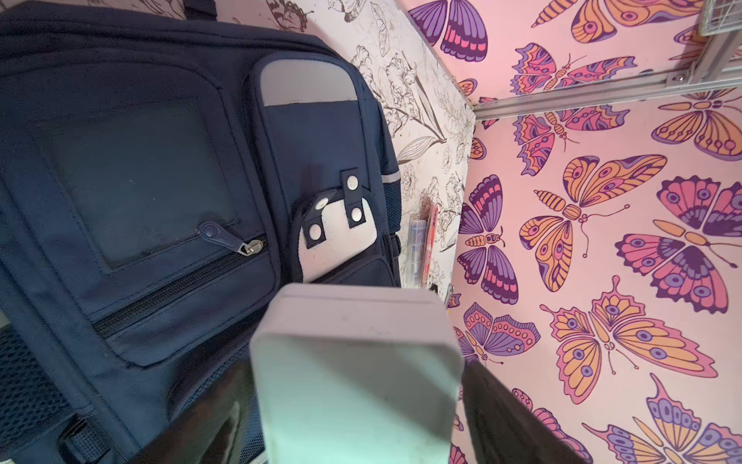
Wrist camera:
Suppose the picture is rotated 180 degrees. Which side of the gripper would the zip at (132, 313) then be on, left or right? Right.
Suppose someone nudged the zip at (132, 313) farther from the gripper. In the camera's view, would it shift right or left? Left.
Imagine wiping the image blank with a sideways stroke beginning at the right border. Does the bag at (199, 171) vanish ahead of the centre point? No.
